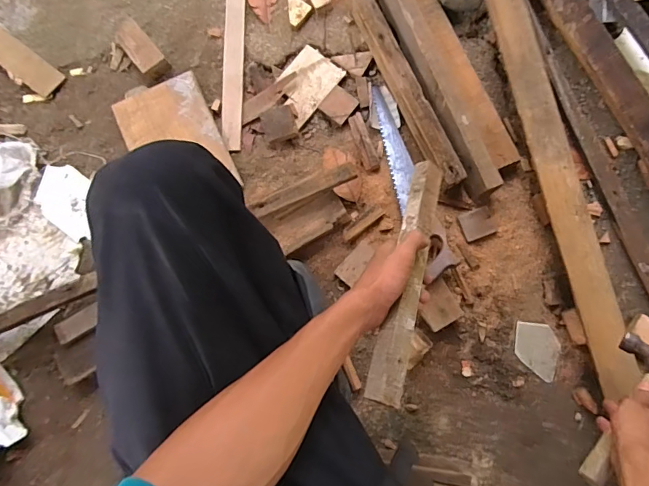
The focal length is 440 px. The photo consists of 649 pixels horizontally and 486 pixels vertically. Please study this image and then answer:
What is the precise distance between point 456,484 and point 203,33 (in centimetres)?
95.2

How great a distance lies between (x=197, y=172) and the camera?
1.230 feet

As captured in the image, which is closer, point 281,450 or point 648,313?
point 281,450

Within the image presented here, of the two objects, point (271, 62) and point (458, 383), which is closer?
point (458, 383)

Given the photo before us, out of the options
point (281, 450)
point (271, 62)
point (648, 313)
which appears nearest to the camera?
point (281, 450)

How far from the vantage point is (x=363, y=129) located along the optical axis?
0.834 metres

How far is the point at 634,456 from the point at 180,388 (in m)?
0.482

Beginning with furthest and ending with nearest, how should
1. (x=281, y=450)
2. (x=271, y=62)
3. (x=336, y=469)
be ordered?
(x=271, y=62) > (x=336, y=469) > (x=281, y=450)

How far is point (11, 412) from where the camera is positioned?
0.831 metres

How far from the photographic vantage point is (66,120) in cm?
90.6

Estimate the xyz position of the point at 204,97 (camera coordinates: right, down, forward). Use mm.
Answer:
(-233, -291, 872)

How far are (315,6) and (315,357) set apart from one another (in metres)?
0.757

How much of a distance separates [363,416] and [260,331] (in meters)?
0.445

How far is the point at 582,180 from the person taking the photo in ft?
2.547

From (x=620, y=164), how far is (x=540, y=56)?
0.260m

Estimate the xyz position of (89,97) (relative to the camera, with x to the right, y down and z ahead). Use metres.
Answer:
(-0.469, -0.298, 0.916)

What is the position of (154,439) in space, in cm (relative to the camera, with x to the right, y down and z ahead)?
(-12.4, 14.5, 35.1)

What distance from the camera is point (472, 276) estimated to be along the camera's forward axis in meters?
0.784

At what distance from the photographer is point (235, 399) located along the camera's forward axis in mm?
361

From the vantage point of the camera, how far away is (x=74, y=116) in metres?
0.903

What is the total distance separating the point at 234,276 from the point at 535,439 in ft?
2.106

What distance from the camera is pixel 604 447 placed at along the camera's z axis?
0.535 meters
